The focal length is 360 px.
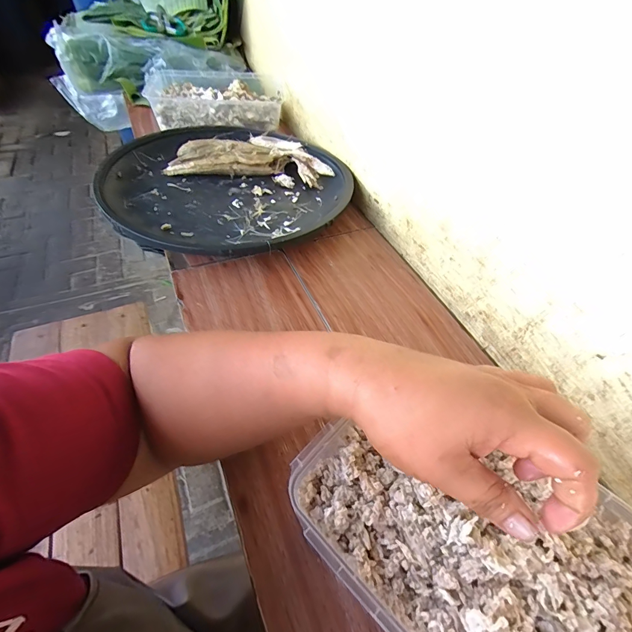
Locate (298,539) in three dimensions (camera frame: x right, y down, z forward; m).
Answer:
(-0.014, 0.176, 0.282)

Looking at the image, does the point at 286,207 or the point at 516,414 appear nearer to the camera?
the point at 516,414

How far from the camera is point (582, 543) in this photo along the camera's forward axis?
0.23 meters

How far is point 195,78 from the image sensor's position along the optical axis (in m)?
0.75

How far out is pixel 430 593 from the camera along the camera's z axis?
0.21 m

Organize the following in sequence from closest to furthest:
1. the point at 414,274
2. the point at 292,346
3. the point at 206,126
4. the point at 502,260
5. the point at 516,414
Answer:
the point at 516,414 < the point at 292,346 < the point at 502,260 < the point at 414,274 < the point at 206,126

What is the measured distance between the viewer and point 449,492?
0.19 m

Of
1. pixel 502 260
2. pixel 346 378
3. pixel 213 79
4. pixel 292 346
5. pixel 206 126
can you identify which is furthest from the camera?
pixel 213 79

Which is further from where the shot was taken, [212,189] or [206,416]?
[212,189]

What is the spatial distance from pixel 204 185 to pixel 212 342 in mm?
390

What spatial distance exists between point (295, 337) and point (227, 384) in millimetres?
57

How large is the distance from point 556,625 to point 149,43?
1.12m

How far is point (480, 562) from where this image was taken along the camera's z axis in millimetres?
210

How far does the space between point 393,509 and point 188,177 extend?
542 millimetres

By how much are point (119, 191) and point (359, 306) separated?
391 mm

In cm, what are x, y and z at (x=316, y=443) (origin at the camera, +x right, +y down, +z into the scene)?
(0.0, 9.0, 25.3)

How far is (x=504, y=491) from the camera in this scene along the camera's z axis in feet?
0.62

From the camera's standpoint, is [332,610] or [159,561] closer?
[332,610]

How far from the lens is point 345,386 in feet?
0.68

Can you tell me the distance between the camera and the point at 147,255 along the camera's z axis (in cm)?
155.5

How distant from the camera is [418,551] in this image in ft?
0.74

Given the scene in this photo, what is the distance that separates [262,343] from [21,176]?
231.4 cm

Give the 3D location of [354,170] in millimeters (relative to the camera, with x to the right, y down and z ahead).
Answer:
(61, -234, 572)
